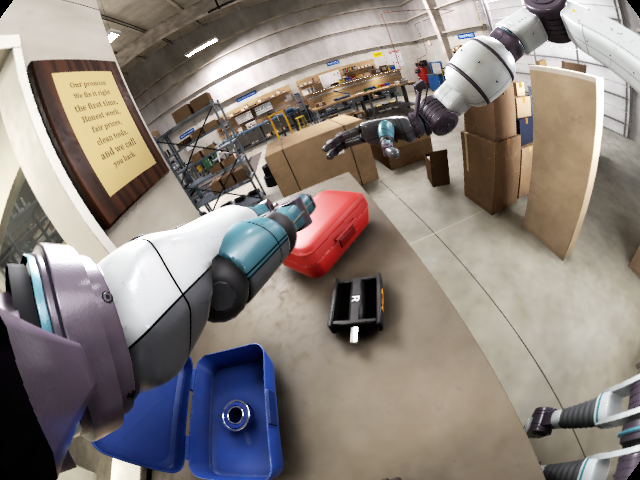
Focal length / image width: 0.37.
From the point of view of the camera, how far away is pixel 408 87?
8842mm

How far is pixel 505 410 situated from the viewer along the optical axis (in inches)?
6.22

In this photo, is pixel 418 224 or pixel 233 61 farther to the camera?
pixel 233 61

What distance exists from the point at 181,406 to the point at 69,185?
476 mm

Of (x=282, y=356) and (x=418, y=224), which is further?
(x=418, y=224)

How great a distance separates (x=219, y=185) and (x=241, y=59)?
7.616m

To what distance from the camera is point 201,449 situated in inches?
8.36

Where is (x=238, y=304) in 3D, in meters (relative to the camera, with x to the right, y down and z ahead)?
(-0.034, 0.027, 0.092)

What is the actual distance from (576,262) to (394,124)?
1.988m

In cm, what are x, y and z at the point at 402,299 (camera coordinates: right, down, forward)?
(12.9, 9.3, 34.3)

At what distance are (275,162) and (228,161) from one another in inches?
39.76

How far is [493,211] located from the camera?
1.778m

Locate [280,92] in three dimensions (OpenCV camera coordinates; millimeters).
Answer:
(-1607, -6000, 8162)

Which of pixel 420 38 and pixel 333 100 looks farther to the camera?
pixel 420 38

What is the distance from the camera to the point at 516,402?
72.1 cm

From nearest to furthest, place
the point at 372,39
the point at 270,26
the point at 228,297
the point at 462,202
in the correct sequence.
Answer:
1. the point at 228,297
2. the point at 462,202
3. the point at 270,26
4. the point at 372,39

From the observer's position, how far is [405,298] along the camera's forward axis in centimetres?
34.2

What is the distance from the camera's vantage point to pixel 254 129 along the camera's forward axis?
29.143ft

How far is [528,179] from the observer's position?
1682 millimetres

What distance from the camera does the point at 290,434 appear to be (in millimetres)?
233

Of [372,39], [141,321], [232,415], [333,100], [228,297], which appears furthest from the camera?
[372,39]

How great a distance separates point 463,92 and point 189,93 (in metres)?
10.979

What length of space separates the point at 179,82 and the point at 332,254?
36.825ft
